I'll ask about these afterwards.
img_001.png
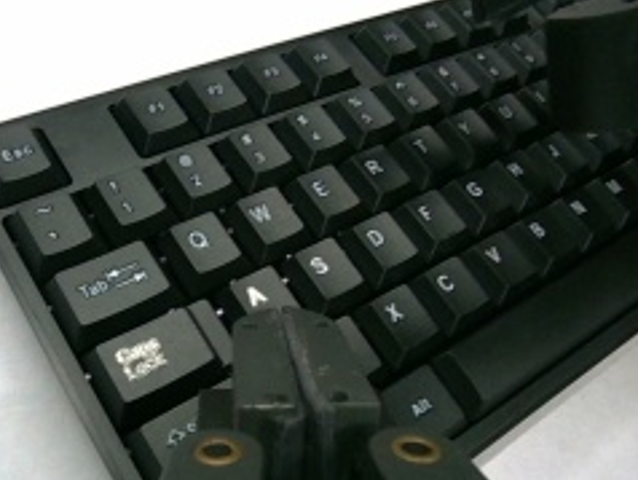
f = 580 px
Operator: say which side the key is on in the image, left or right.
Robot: Left
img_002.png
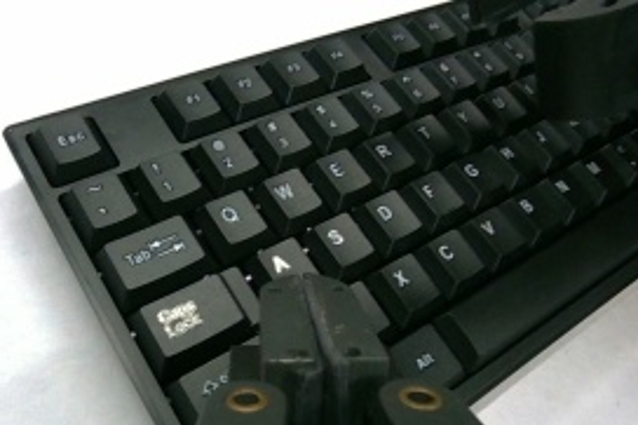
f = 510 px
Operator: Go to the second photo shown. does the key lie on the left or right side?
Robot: Left
